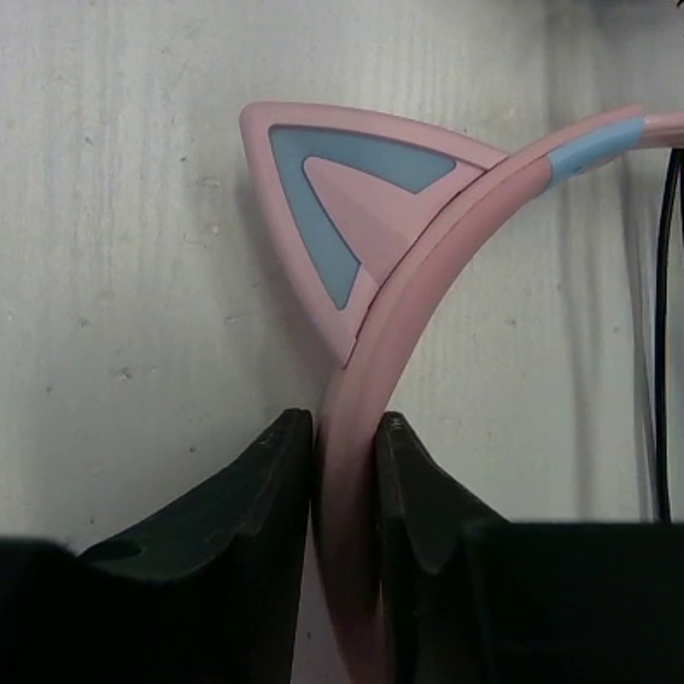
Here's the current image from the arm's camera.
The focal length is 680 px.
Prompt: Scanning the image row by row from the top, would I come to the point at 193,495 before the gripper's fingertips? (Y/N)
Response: N

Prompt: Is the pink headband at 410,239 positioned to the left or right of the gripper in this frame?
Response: right

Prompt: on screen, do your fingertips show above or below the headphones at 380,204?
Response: below

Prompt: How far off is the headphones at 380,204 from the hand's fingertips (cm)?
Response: about 4.9 cm

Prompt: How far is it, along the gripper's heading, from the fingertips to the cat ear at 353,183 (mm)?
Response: about 26 mm

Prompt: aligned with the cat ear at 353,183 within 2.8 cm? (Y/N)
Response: N

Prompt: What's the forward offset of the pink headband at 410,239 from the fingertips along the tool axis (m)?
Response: about 0.019 m

